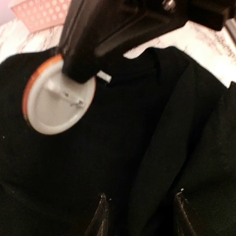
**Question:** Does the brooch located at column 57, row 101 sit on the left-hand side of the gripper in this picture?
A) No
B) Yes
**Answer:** B) Yes

